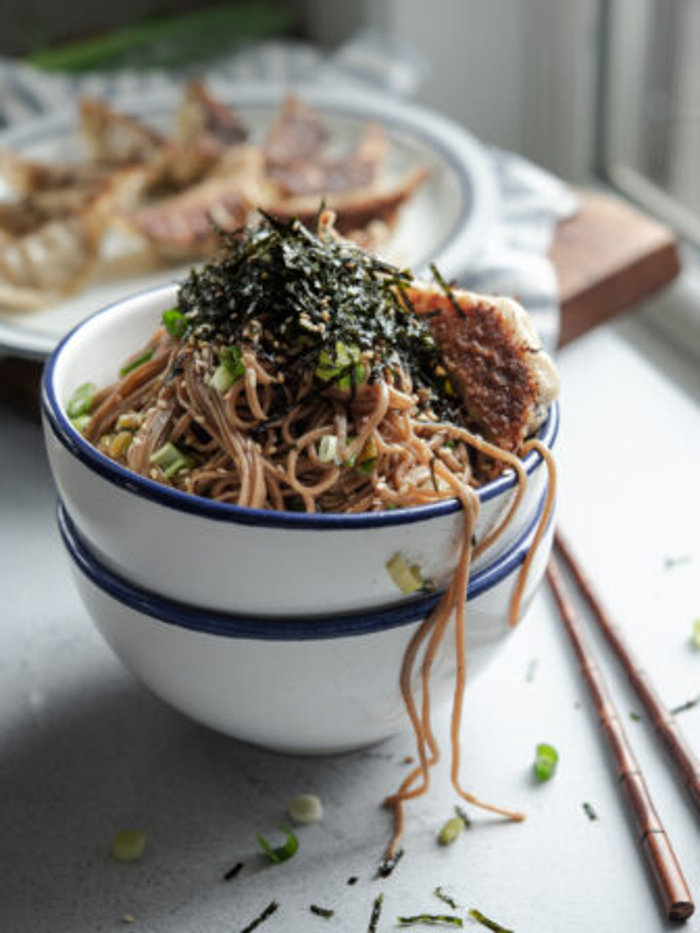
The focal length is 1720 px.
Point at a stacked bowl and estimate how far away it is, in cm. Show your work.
Location: (267, 577)
Edge pixels: (55, 477), (484, 665)
Apparent span = sqrt((484 - 55)^2 + (665 - 477)^2) = 468 px
Physical span: about 12.7 cm
Depth = focal length * physical span / apparent span = 1720 * 12.7 / 468 = 46.7 cm
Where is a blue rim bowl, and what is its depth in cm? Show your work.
Location: (242, 511)
Edge pixels: (51, 427), (513, 486)
Apparent span = sqrt((513 - 51)^2 + (486 - 427)^2) = 466 px
Physical span: about 12.5 cm
Depth = focal length * physical span / apparent span = 1720 * 12.5 / 466 = 46.1 cm
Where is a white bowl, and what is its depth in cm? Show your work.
Location: (230, 532)
Edge pixels: (46, 440), (484, 565)
Apparent span = sqrt((484 - 46)^2 + (565 - 440)^2) = 455 px
Physical span: about 12.1 cm
Depth = focal length * physical span / apparent span = 1720 * 12.1 / 455 = 45.7 cm
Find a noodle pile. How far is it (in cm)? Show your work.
Location: (315, 419)
Edge pixels: (209, 269), (515, 819)
Apparent span = sqrt((515 - 209)^2 + (819 - 269)^2) = 629 px
Physical span: about 17.8 cm
Depth = focal length * physical span / apparent span = 1720 * 17.8 / 629 = 48.7 cm
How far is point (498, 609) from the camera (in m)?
0.49
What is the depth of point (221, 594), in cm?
46.0
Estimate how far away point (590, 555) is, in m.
0.62
